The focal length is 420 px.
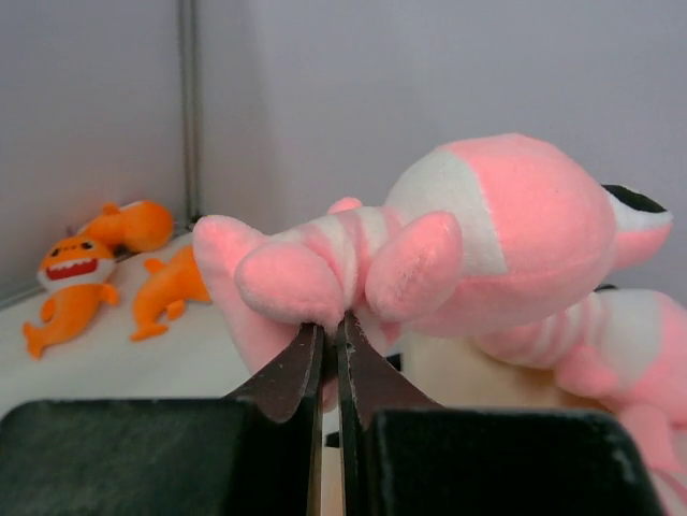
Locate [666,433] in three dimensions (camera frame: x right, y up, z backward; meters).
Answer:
(0.187, -0.100, -0.241)

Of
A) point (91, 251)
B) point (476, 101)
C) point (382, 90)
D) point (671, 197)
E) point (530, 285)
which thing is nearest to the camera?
point (530, 285)

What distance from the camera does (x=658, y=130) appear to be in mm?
387

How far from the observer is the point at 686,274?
41.9cm

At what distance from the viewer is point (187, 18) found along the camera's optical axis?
736mm

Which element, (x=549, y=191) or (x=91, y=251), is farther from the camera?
(x=91, y=251)

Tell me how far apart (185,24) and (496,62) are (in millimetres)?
569

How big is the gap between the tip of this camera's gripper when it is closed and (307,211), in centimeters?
63.6

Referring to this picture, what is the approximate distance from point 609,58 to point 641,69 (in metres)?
0.029

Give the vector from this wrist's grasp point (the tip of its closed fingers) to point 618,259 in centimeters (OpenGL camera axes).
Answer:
(11.1, 2.1, -1.4)

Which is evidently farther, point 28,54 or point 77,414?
point 28,54

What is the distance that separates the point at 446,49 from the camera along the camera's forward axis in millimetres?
489

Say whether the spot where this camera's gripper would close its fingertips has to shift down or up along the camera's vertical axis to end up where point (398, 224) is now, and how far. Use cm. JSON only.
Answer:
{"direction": "up", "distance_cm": 3.4}

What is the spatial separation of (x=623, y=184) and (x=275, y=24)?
0.531 m

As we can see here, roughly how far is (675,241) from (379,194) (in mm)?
369

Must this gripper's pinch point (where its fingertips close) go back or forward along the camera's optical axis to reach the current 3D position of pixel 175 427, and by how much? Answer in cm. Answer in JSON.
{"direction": "back", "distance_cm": 11.6}

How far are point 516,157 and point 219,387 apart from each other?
0.680 m

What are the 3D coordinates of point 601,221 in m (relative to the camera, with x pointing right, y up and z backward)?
(0.095, 0.015, -0.154)

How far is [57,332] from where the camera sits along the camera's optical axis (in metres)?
0.700

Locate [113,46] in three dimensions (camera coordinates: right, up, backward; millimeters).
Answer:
(-381, 355, -688)

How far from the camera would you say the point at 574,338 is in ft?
0.943

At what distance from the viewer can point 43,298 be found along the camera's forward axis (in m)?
0.771

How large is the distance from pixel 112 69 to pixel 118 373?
1.689 ft

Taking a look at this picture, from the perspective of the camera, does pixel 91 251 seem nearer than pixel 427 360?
No

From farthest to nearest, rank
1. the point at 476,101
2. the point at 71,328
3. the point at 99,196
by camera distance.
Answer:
the point at 99,196
the point at 71,328
the point at 476,101

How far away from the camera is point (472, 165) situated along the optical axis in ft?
0.520

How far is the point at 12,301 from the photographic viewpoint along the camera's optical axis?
29.70 inches
